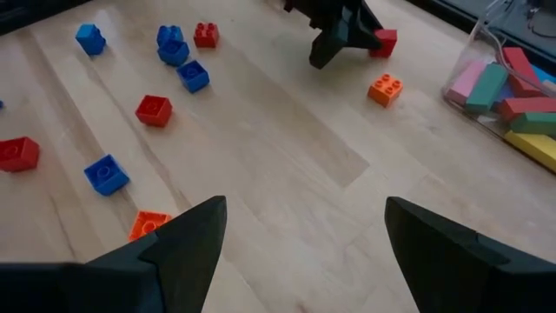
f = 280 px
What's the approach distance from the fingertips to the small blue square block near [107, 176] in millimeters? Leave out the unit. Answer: 184
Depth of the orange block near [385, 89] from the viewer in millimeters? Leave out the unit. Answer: 365
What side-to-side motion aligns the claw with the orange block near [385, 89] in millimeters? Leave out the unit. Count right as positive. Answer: 126
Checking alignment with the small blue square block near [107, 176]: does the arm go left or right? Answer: left
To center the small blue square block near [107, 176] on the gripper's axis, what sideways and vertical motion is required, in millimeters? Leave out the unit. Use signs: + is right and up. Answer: [-200, -72]
